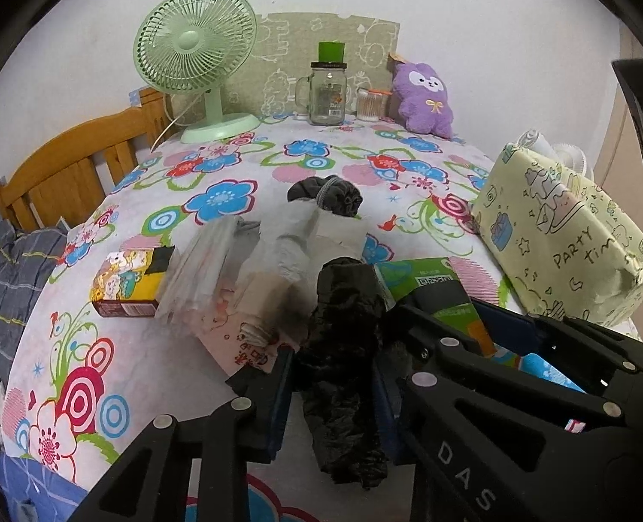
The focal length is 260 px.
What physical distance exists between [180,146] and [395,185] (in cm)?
41.2

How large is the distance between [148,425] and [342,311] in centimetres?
8.0

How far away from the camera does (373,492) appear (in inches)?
3.33

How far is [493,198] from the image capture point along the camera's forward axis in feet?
0.651

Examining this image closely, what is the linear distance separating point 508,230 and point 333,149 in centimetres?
27.8

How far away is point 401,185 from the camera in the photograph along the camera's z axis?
29.6cm

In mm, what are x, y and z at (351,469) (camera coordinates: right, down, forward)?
(11, 79, 77)

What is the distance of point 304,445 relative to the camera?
103 millimetres

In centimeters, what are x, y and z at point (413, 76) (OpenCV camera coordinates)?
(20.3, -43.3, 47.4)

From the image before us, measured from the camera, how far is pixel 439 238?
0.729ft

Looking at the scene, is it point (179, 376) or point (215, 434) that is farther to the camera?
point (179, 376)

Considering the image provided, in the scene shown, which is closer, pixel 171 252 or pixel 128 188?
pixel 171 252

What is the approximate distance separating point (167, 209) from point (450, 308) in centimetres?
28.6

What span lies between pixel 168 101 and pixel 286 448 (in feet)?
2.370

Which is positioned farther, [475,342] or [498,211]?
[498,211]

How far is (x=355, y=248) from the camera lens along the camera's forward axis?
182mm

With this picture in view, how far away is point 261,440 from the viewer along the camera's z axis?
0.197ft

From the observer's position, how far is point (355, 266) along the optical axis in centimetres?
10.4

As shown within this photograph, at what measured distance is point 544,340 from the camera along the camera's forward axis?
86 millimetres

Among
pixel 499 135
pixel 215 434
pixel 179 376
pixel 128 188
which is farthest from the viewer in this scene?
pixel 499 135

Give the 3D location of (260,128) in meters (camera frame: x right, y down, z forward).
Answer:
(-0.124, -0.271, 0.480)

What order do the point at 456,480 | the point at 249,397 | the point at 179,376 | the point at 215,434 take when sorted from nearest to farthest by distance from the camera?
the point at 456,480 → the point at 215,434 → the point at 249,397 → the point at 179,376

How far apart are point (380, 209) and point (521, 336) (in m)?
0.182
